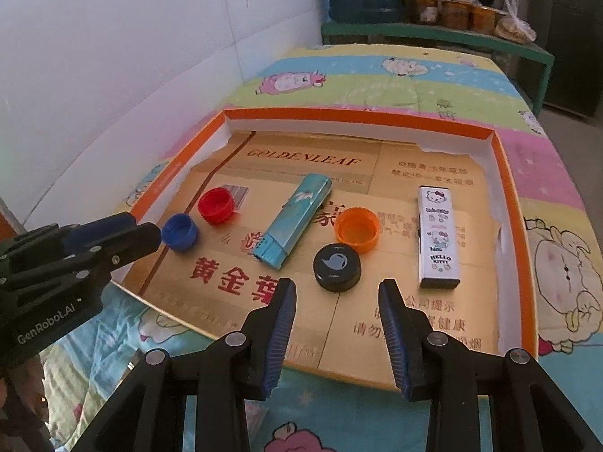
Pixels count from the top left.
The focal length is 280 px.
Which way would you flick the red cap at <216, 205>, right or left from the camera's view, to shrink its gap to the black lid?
right
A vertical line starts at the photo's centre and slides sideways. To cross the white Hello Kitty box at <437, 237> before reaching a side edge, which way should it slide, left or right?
right
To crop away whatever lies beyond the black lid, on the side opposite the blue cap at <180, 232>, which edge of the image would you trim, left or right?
right
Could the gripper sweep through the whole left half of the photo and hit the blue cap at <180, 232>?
yes
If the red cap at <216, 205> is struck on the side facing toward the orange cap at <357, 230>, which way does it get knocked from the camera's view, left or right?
left
